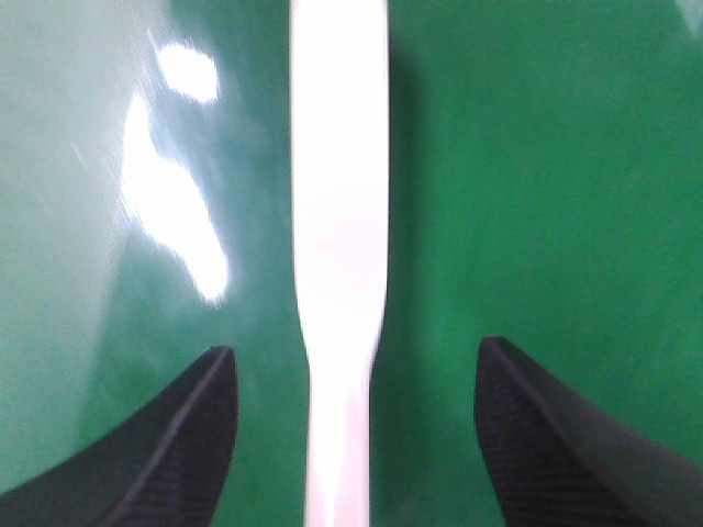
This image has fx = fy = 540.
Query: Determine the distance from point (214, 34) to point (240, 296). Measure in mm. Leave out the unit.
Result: 138
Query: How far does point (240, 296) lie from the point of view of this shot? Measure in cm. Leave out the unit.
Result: 27.9
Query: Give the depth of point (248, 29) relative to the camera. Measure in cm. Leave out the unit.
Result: 28.6
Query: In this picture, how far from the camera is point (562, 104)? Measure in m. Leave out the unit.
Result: 0.281
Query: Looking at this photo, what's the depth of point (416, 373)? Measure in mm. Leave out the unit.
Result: 275
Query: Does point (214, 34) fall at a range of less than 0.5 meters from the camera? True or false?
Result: true
